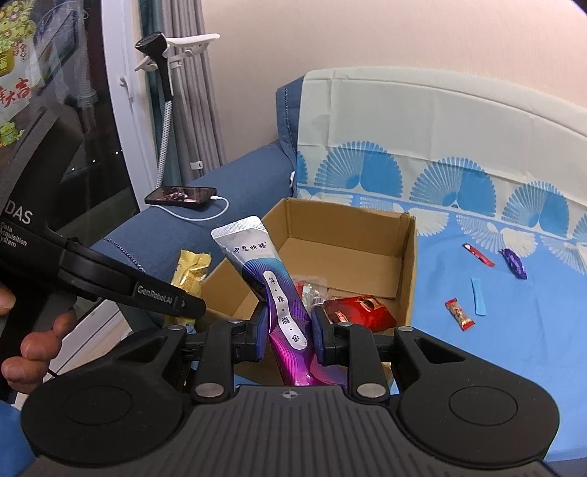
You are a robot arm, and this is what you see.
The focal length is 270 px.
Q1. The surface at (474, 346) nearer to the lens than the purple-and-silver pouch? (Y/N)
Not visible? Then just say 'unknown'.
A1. N

